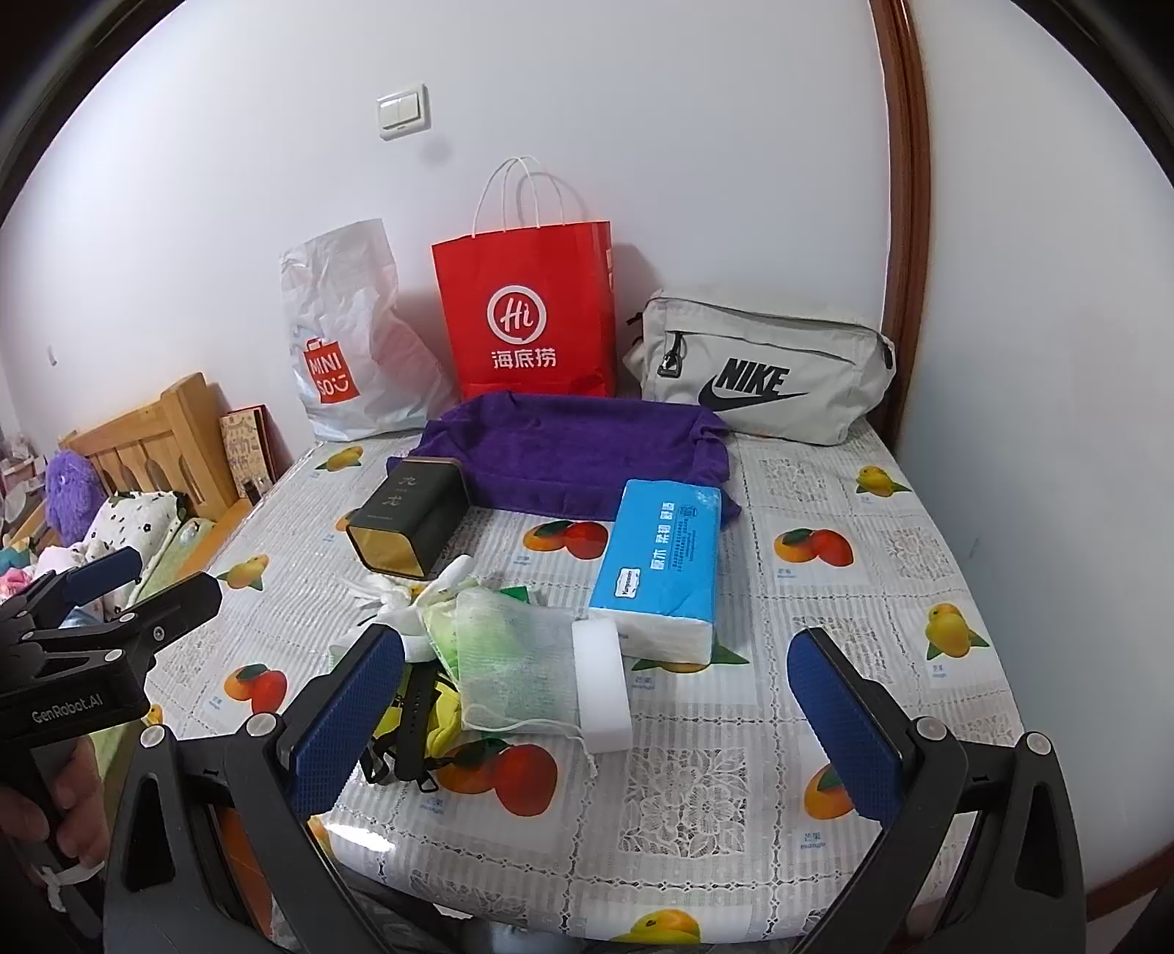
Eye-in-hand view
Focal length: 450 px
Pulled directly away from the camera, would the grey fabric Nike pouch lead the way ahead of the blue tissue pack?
yes
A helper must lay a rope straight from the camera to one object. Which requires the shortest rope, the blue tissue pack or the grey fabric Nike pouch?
the blue tissue pack
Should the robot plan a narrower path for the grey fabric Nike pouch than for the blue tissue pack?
no
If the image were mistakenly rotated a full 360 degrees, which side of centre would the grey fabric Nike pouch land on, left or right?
right
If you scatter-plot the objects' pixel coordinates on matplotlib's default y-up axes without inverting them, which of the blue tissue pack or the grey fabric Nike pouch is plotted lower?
the grey fabric Nike pouch
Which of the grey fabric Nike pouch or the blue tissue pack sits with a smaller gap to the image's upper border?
the grey fabric Nike pouch
